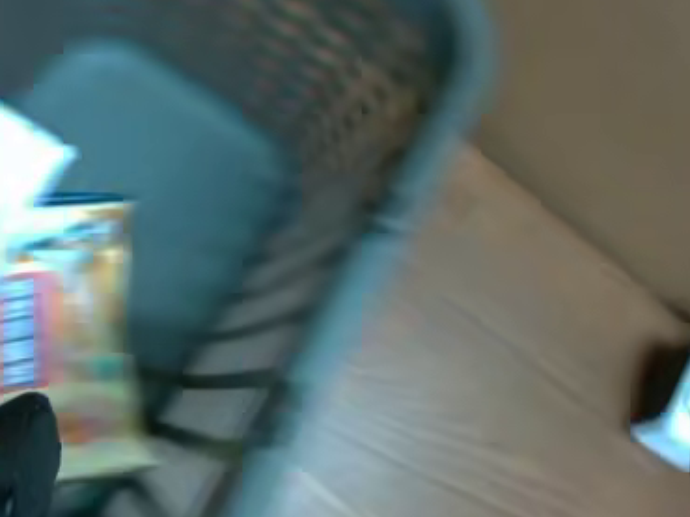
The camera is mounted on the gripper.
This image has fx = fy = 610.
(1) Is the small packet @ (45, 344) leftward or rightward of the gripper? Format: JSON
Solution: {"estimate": "left"}
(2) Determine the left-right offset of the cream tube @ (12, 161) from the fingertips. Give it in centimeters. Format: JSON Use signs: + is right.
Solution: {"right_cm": -25.0}
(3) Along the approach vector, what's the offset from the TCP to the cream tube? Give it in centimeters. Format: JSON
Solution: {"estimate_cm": 32.7}
